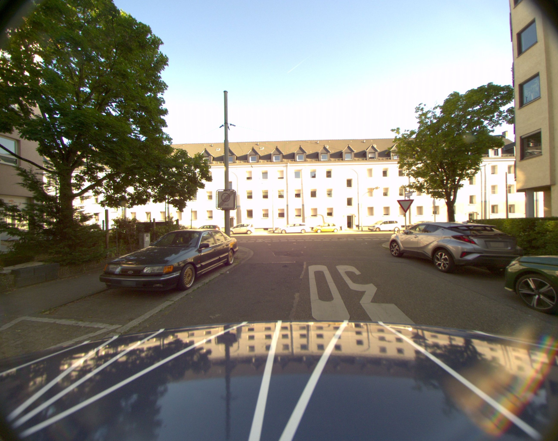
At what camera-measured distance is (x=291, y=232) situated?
90.8 ft

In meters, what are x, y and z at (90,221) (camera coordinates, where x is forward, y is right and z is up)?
(5.73, -5.55, 0.04)

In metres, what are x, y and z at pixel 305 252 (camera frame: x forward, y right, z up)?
(10.66, 1.40, -1.62)

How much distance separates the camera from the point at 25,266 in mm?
5393

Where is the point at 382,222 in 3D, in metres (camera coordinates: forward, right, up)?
(27.73, 14.54, 0.06)

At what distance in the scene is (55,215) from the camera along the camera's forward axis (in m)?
5.15

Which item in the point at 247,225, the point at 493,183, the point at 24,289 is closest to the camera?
the point at 24,289

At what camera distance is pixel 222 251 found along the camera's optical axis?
677cm

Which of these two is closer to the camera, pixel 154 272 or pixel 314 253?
pixel 154 272

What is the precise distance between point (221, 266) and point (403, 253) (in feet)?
23.0

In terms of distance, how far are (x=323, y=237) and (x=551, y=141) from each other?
581 inches

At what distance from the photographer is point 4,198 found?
10.3 m

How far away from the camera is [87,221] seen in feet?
18.7

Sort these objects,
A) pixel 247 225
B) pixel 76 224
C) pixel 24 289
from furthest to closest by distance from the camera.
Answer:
1. pixel 247 225
2. pixel 76 224
3. pixel 24 289

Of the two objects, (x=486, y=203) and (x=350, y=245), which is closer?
(x=350, y=245)

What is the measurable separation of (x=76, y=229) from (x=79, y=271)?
127 cm

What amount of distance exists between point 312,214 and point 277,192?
21.6ft

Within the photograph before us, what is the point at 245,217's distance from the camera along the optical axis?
3135 cm

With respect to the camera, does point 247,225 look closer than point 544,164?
No

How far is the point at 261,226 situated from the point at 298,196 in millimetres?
9585

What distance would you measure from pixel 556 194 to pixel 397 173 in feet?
78.2

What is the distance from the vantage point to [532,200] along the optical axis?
394 inches

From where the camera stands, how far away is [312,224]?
102 ft
